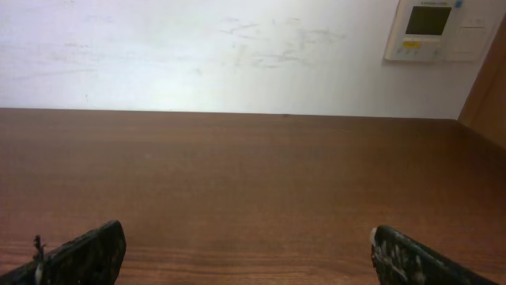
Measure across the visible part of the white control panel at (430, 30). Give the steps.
True span ≈ 21.8 cm
Edge pixels: (391, 30), (490, 30)
Span in pixels = 490 - 391 = 99 px
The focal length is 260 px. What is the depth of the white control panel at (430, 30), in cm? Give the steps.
Depth = focal length · true span / span in pixels = 260 · 21.8 / 99 = 57.3 cm
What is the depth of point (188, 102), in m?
0.618
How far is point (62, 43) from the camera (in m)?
0.546
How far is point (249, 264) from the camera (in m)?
0.276
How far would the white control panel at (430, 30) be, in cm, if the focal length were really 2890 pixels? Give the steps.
Depth = focal length · true span / span in pixels = 2890 · 21.8 / 99 = 636.4 cm
